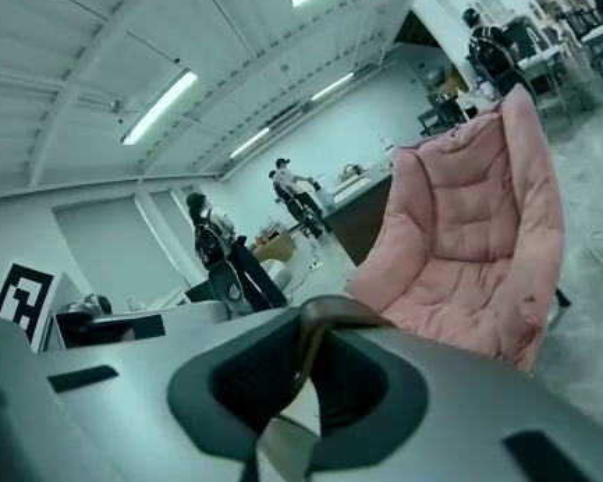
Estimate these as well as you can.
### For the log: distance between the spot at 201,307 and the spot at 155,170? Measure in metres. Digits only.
4.37

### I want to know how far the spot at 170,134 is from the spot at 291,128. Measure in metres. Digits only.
2.55

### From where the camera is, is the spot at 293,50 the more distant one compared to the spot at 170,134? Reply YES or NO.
NO

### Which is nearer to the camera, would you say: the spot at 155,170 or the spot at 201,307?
spot at 201,307

